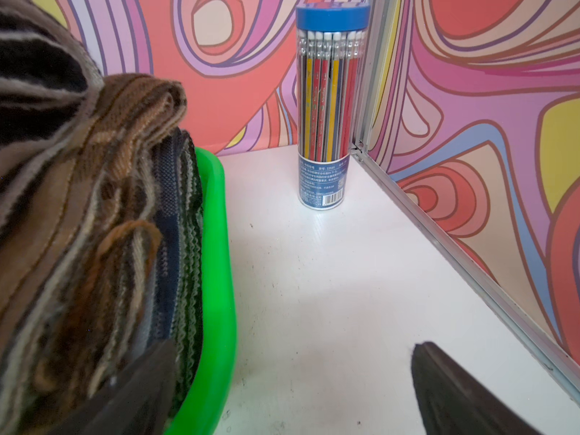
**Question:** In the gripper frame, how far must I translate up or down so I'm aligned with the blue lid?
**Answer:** 5.4 inches up

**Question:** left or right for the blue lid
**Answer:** right

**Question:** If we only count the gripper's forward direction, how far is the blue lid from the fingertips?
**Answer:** approx. 7.5 inches

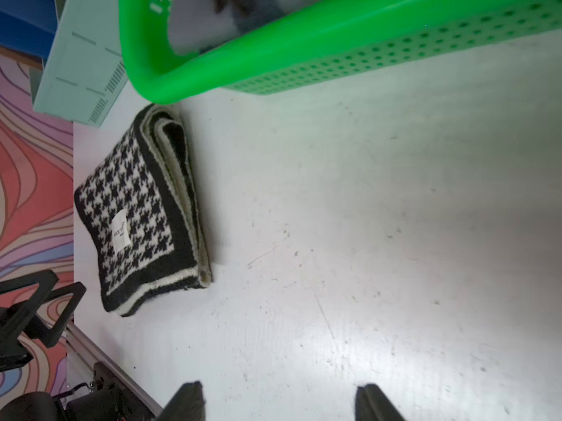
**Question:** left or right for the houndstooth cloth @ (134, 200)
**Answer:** left

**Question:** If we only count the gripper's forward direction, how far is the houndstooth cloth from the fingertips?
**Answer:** approx. 9.1 inches

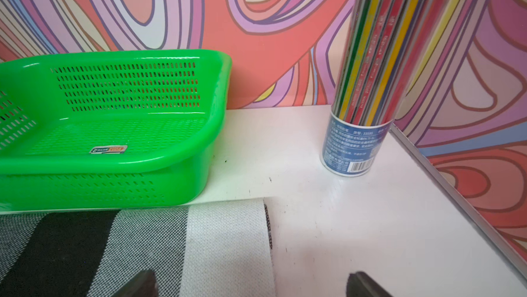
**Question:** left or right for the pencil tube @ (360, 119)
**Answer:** right

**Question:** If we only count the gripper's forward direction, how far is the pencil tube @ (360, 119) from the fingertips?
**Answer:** approx. 5.8 inches

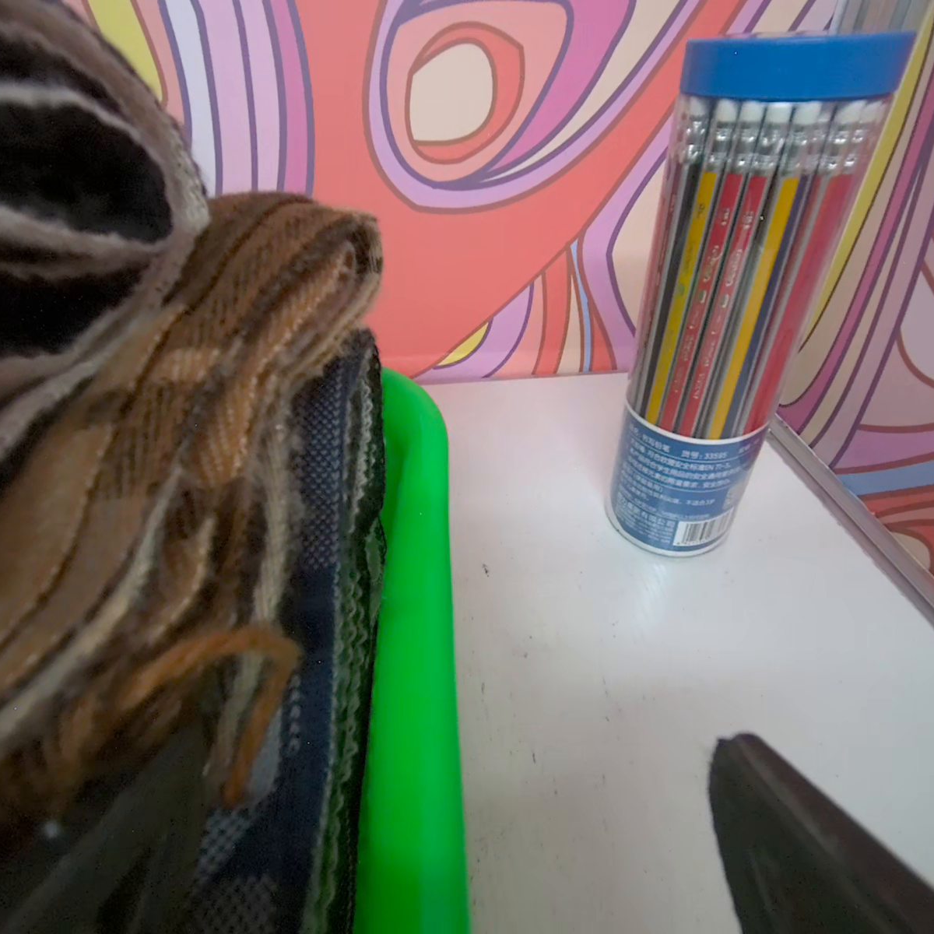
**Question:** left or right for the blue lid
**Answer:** right

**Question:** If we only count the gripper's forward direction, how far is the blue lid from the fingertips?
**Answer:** approx. 5.2 inches

